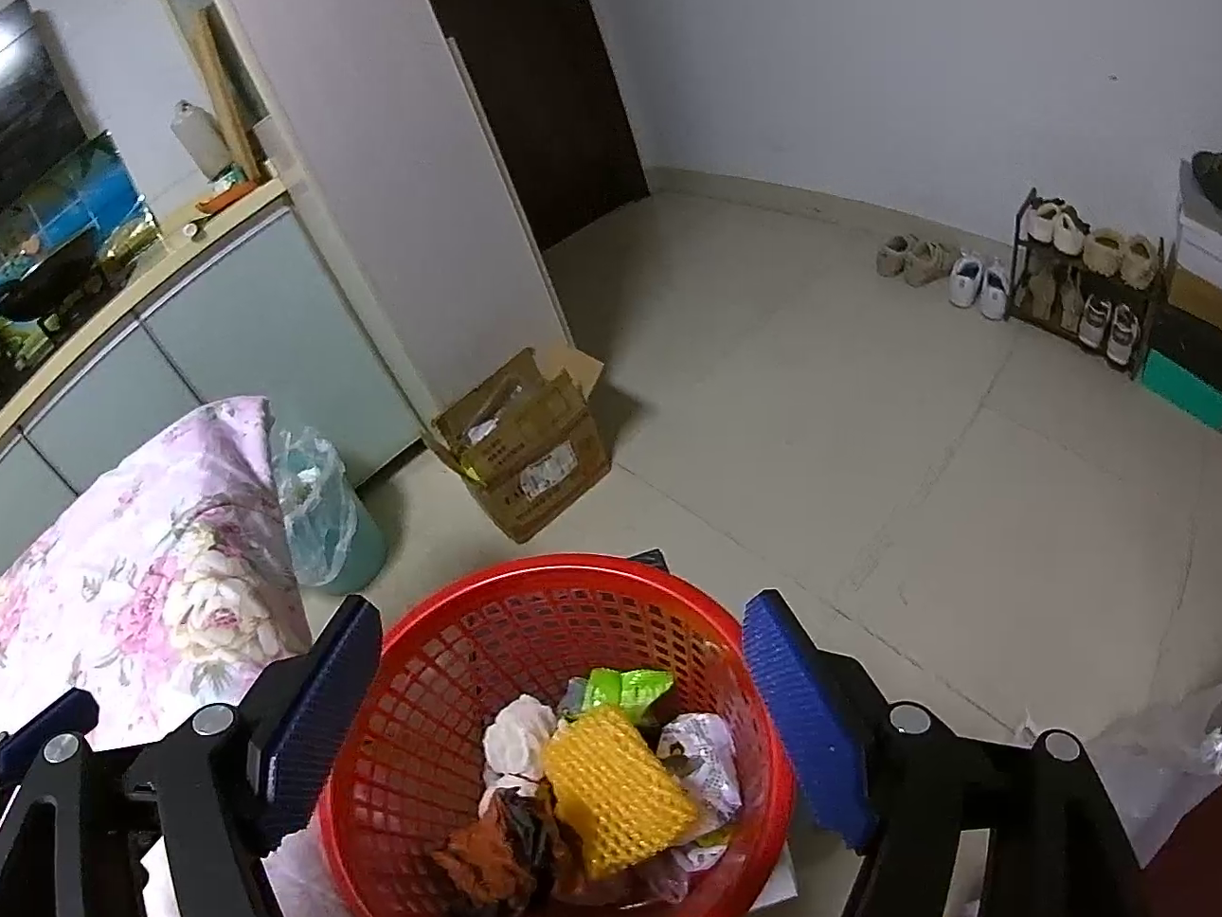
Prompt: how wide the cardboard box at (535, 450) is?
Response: 30.6 cm.

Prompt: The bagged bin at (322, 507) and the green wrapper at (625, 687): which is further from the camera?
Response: The bagged bin.

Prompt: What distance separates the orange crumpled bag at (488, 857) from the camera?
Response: 22.5 cm.

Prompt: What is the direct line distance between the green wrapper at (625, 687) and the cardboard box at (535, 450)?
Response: 80.3 cm.

